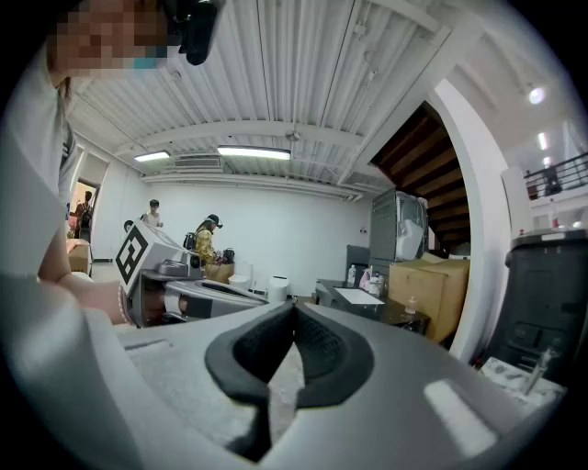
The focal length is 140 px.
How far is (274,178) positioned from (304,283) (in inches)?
94.86

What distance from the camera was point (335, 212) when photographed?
3.28 meters

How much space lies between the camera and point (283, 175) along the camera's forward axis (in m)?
3.23

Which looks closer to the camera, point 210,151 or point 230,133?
point 230,133

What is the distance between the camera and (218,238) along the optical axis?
119.23 inches

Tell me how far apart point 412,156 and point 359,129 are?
2.812ft

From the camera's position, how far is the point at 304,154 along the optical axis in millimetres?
2426

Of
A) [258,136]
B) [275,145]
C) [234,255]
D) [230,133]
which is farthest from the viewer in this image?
[234,255]

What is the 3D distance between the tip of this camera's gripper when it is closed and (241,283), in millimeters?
2605

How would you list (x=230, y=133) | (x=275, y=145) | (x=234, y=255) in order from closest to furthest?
1. (x=230, y=133)
2. (x=275, y=145)
3. (x=234, y=255)

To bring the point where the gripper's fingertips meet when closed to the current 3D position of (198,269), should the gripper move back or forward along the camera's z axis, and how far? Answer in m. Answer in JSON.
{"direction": "forward", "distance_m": 0.063}

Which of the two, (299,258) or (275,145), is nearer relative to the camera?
(275,145)

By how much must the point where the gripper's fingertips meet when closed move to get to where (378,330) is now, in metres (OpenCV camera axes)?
(0.055, 0.003, -0.044)

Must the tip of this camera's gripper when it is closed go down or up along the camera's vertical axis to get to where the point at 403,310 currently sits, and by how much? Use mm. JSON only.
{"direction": "down", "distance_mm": 451}

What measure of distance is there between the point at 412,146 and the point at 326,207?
2.15 meters

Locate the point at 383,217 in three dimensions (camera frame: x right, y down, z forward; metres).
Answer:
(1.122, -0.197, 1.570)

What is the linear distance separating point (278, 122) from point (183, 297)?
2.29 m

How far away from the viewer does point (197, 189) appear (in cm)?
316.9

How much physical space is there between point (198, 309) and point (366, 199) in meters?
3.94

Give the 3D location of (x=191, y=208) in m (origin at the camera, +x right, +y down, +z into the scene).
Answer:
(-2.675, -0.620, 3.091)

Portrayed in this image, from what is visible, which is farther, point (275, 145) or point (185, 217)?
point (185, 217)

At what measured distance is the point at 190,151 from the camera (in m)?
2.33

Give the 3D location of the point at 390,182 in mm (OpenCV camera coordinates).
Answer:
(1990, -1056, 2469)

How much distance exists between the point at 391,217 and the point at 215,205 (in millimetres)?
3579

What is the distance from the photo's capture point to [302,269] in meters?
3.04

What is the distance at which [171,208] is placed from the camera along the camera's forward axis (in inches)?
120.35

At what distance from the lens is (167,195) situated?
310.2 centimetres
